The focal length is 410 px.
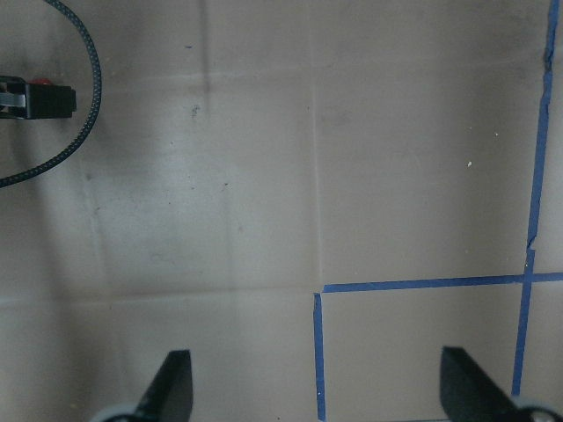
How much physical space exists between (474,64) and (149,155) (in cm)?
33.9

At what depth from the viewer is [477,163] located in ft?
1.392

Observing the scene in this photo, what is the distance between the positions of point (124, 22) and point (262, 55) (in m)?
0.137

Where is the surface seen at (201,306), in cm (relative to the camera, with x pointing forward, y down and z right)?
(47.8, 11.0, -9.6)

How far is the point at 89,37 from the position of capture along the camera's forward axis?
398 mm

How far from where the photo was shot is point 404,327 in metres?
0.480

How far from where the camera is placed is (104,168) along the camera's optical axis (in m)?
0.435

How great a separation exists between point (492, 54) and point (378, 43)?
4.35 inches

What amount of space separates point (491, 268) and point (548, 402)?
8.10 inches

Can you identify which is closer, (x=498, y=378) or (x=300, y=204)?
(x=300, y=204)

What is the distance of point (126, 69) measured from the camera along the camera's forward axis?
0.407 metres

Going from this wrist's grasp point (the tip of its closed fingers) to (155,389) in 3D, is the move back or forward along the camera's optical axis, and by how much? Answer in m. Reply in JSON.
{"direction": "back", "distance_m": 0.042}

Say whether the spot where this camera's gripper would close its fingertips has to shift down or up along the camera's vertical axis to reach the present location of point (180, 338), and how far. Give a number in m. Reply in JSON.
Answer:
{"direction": "down", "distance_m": 0.093}

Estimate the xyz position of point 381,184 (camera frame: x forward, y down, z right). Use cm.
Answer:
(43.3, -3.0, 10.4)

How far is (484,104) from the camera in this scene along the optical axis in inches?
16.04

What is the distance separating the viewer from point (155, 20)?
39.4 centimetres

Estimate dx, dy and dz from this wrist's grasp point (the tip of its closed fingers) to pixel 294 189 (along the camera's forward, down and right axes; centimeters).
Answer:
(27.6, -8.2, 0.0)

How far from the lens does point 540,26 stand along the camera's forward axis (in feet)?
1.268

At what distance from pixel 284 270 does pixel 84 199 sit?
0.766 feet

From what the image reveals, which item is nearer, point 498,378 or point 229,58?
point 229,58

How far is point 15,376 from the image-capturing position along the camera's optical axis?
51.1 centimetres

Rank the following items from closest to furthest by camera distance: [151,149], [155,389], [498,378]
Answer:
1. [155,389]
2. [151,149]
3. [498,378]

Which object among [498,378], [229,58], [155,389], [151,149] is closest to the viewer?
[155,389]

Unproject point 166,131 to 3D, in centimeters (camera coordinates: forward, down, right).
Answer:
(42.3, -8.4, -12.0)

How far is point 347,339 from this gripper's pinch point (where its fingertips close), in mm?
345

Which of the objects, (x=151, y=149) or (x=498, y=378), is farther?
(x=498, y=378)

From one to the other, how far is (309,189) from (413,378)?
0.271m
